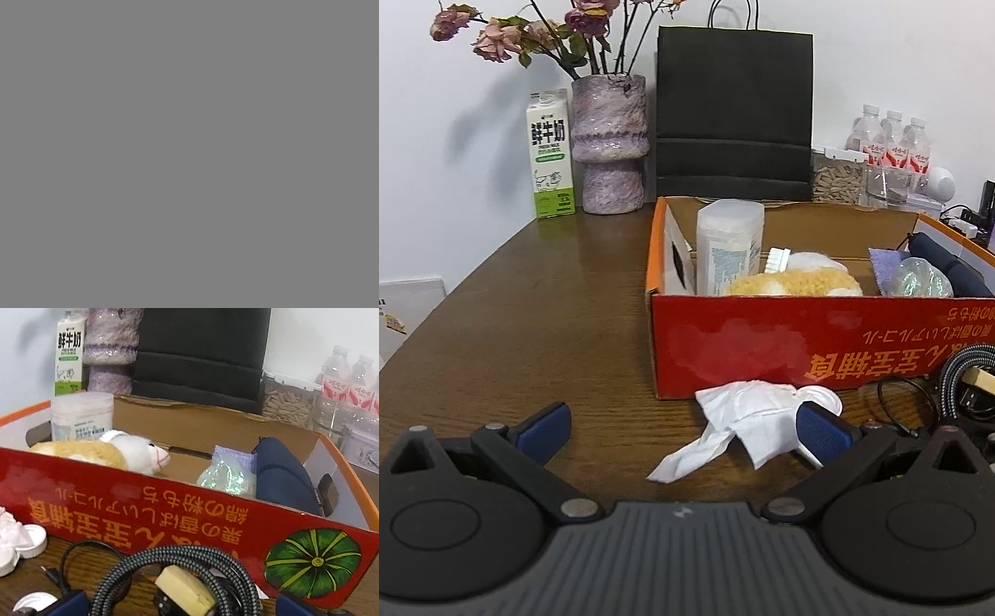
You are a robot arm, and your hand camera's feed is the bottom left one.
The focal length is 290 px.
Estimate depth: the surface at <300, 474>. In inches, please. The depth is 9.1 inches.
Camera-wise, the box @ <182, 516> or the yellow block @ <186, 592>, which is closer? The yellow block is closer.
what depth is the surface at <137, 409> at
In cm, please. That's 38.7 centimetres.
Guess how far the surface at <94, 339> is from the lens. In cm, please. The surface at <94, 339> sits about 56.1 centimetres away.
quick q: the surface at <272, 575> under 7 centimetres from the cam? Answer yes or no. No.
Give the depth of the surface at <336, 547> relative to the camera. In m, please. Close to 0.145 metres.
